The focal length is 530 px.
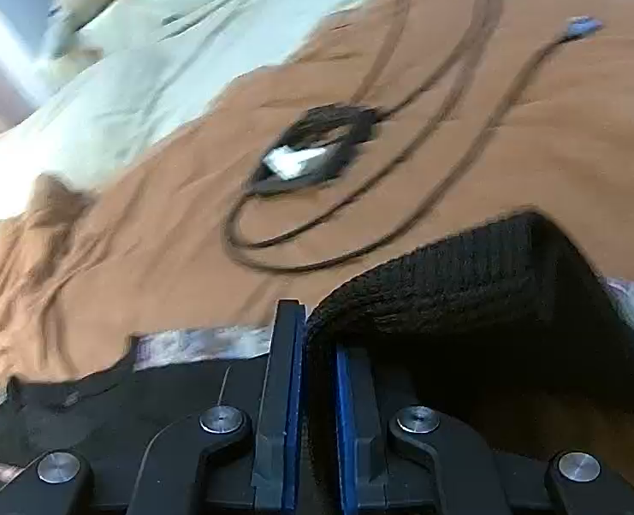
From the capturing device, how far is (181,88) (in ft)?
3.047

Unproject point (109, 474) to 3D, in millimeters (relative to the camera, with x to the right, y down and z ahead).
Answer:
(-32, 35, 77)

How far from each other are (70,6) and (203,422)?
60.47 inches

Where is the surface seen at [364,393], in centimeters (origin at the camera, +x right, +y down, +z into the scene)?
(0.9, 2.5, 9.6)

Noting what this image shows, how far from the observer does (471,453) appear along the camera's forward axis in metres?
0.077

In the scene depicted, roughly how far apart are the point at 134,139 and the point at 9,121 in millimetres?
840

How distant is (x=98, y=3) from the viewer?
1295 millimetres

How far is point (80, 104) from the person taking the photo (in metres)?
0.985

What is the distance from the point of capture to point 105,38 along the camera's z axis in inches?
52.85

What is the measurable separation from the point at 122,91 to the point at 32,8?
0.834 meters

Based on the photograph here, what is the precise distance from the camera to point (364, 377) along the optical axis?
3.96 inches

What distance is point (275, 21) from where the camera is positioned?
0.907 m

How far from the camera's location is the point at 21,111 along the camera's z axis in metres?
1.439

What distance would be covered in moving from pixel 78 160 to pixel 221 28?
444 millimetres

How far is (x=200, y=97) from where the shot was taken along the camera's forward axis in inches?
33.46

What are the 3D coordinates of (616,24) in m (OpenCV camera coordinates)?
(0.246, -0.181, 0.364)

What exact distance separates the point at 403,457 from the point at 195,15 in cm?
140.3
